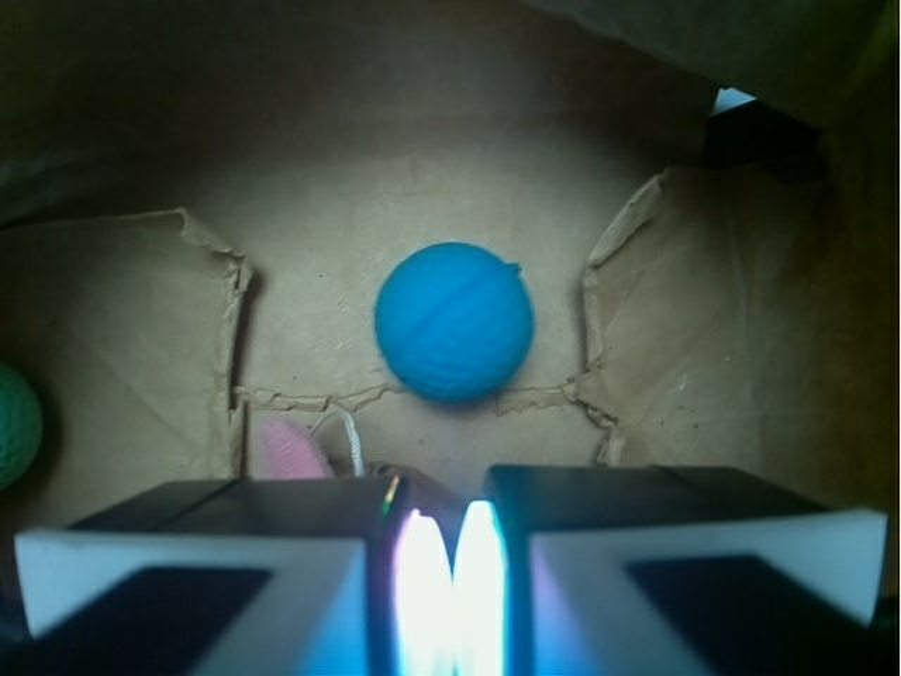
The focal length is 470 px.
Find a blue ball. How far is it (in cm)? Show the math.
Pixel: (455, 320)
Edge pixels: (454, 242), (454, 400)
Size in the image = 400 - 242 = 158 px
Physical size ≈ 4.0 cm
Distance from the camera = focal length * physical size / size in the image = 470 * 4.0 / 158 = 11.9 cm
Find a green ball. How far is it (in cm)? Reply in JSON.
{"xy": [20, 407], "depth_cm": 11.7}
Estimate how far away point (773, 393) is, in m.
0.13
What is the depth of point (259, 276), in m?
0.14
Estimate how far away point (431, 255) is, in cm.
11.7
